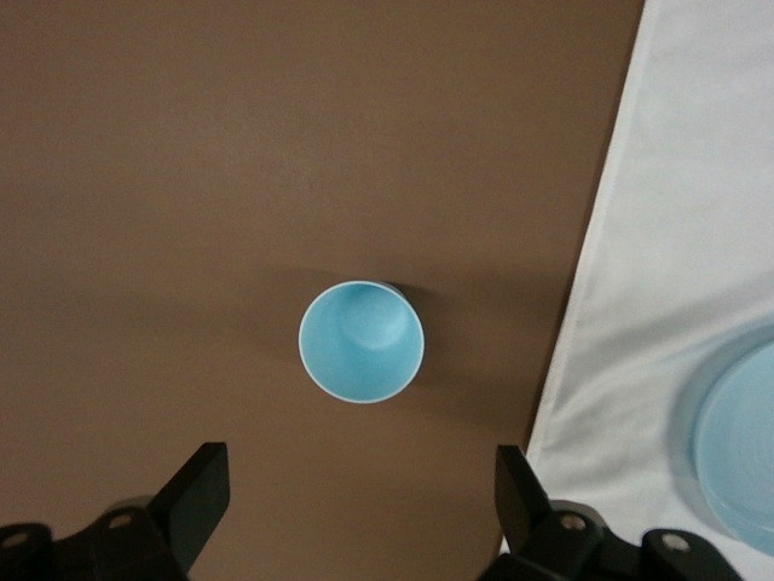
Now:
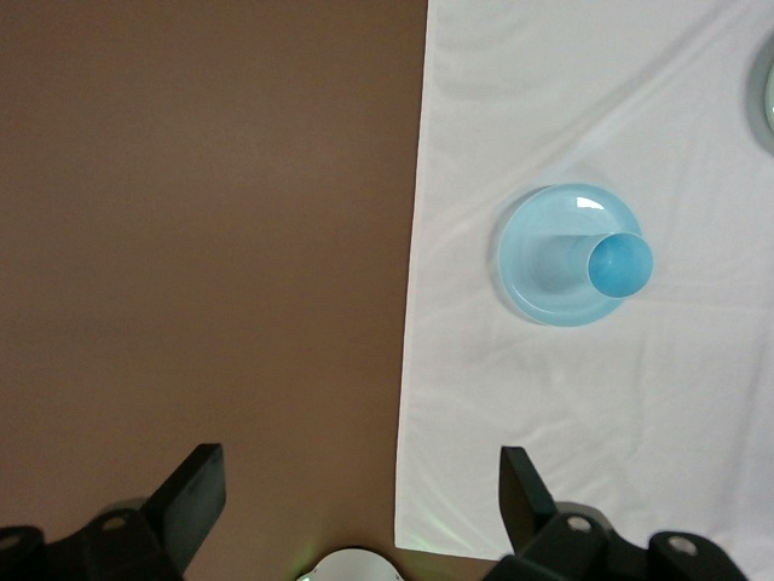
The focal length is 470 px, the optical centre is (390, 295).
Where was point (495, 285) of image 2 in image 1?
[675, 466]
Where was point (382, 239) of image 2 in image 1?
[500, 365]
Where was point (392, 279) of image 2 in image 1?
[504, 431]
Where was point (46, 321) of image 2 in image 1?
out of view
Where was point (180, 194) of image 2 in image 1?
[170, 241]
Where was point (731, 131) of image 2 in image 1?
out of view
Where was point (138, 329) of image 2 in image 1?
[69, 446]
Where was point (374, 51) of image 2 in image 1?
[542, 50]
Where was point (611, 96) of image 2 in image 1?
out of view
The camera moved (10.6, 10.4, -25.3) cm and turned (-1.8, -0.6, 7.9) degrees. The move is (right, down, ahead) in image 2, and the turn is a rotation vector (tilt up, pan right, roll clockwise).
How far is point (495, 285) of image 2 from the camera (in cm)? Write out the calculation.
In image 1: (675, 466)
Lens distortion: small
Corrected for the turn = (675, 466) rotated by (1.8, 0.6, -7.9) degrees = (699, 410)
Parallax in x = 699 - 495 = 204 px
Pixels from centre = 699 - 390 = 309 px
Depth = (focal length × move right - pixels from centre × move ahead) / parallax = (470 × 10.6 - 309 × (-25.3)) / 204 = (4982 - (-7817.7)) / 204 = 12799.7 / 204 = 62.7 cm
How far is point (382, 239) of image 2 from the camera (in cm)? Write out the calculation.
In image 1: (500, 365)
Lens distortion: small
Corrected for the turn = (500, 365) rotated by (1.8, 0.6, -7.9) degrees = (512, 334)
Parallax in x = 512 - 382 = 130 px
Pixels from centre = 512 - 390 = 122 px
Depth = (focal length × move right - pixels from centre × move ahead) / parallax = (470 × 10.6 - 122 × (-25.3)) / 130 = (4982 - (-3086.6)) / 130 = 8068.6 / 130 = 62.1 cm
